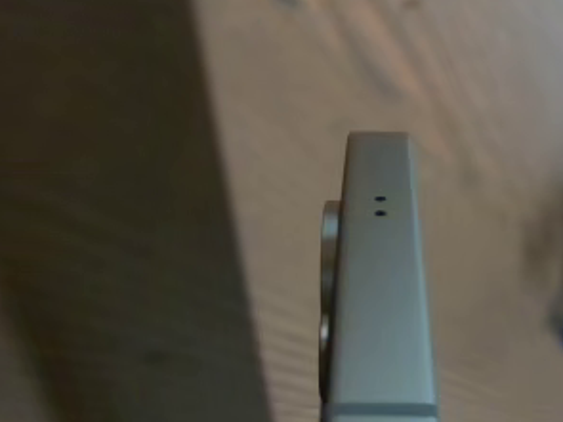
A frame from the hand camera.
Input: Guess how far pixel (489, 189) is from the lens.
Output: 11.0in
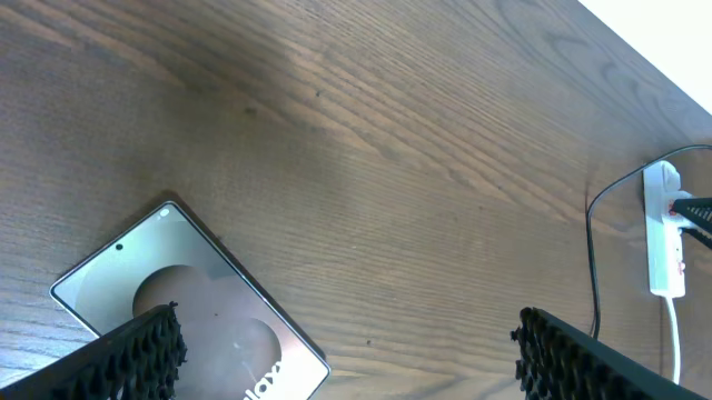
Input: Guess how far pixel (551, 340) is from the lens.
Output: 3.3in
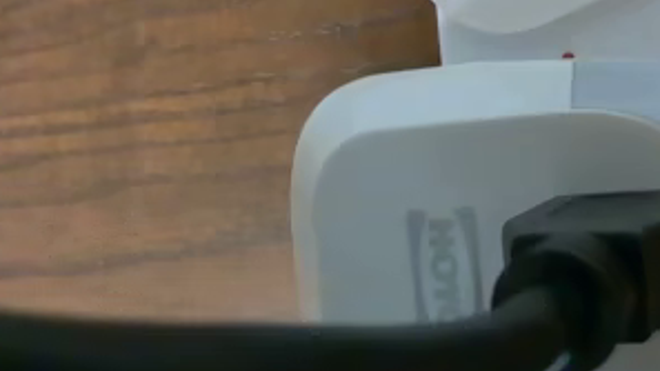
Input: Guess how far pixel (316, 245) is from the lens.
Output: 3.7in
